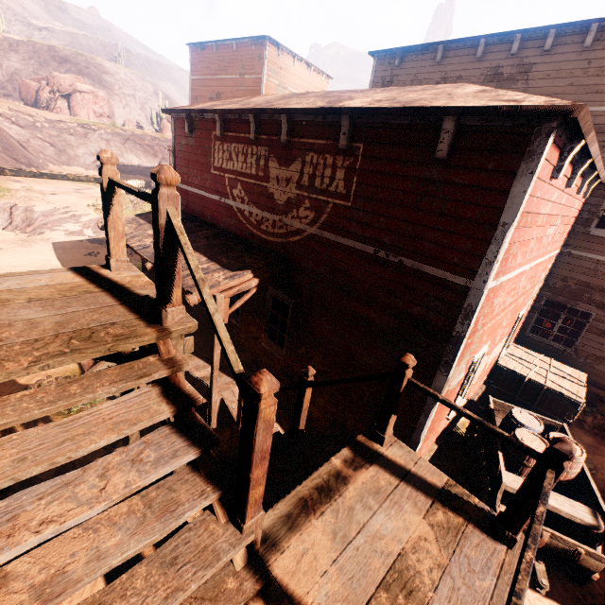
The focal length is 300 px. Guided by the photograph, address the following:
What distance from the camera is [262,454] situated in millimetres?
1857

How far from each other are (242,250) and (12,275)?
15.7 ft

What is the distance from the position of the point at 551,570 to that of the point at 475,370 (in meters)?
3.79

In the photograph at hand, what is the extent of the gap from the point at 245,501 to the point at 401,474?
1950mm

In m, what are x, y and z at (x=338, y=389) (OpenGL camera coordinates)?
(0.79, -1.89, -6.55)

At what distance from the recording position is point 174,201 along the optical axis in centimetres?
212

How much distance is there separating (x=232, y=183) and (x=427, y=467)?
7498 millimetres

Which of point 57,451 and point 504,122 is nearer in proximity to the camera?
point 57,451

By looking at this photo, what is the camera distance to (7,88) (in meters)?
51.7

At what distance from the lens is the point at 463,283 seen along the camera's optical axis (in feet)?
14.3

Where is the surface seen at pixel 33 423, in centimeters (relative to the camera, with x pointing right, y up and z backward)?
(-611, -274, -687)

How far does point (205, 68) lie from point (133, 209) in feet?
42.0

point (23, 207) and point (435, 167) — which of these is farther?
point (23, 207)

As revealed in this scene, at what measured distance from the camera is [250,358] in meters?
8.65

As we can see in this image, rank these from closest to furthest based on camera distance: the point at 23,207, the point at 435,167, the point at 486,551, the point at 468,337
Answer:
the point at 486,551 → the point at 435,167 → the point at 468,337 → the point at 23,207

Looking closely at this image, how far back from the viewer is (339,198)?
5633 millimetres

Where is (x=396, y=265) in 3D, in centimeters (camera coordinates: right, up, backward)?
(157, 62, -506)

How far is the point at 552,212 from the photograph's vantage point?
18.8 feet

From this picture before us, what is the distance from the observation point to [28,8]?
73.2 m

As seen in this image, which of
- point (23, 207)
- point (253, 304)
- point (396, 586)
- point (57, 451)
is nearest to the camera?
point (57, 451)

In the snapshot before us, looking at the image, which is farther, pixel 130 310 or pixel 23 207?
pixel 23 207

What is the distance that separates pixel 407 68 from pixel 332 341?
12.5m

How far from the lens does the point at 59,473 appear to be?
5969 millimetres
